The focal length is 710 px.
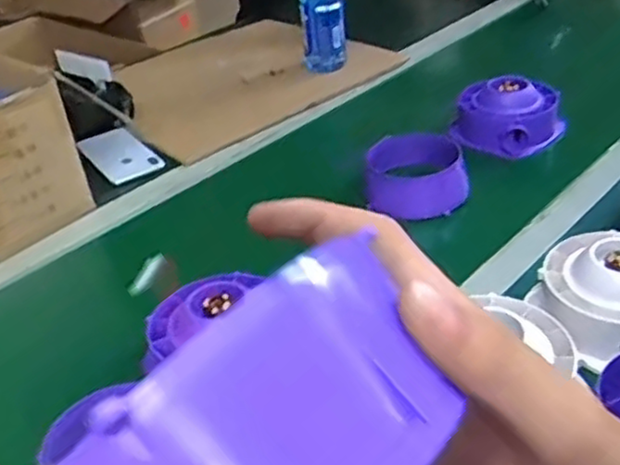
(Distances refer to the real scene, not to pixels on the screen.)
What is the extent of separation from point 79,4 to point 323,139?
198.3cm

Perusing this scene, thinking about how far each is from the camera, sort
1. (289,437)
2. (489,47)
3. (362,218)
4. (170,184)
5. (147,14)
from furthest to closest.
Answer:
(147,14)
(489,47)
(170,184)
(362,218)
(289,437)

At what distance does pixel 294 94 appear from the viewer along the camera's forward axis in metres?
1.229

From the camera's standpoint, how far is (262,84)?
1246 millimetres

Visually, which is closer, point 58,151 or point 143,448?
point 143,448

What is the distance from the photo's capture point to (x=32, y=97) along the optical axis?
0.775m

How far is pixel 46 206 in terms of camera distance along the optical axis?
2.720 ft

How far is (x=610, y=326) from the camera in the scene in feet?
1.846

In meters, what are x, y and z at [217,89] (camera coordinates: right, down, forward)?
(-0.165, -0.255, 1.261)

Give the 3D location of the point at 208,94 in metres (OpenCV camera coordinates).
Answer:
(-0.181, -0.245, 1.264)

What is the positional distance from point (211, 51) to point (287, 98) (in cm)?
16.0

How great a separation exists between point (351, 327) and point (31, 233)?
2.389 ft

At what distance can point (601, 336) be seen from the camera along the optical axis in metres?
0.570

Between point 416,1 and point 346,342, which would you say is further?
point 416,1

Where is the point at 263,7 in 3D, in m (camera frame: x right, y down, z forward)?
(-0.103, -0.500, 1.573)

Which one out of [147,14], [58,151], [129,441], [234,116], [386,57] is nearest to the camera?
[129,441]

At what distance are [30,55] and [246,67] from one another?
750mm

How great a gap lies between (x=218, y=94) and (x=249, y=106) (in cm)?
6.1

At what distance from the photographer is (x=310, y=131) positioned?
945 mm

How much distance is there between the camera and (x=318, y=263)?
0.606ft

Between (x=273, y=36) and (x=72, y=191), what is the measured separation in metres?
0.546

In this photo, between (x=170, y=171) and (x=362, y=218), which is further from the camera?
(x=170, y=171)

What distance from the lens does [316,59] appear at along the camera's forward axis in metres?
1.135
